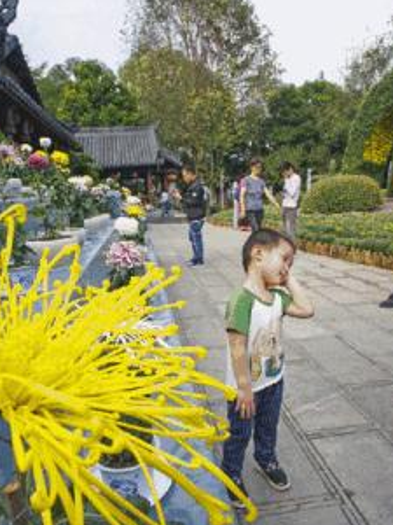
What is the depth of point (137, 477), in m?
1.70
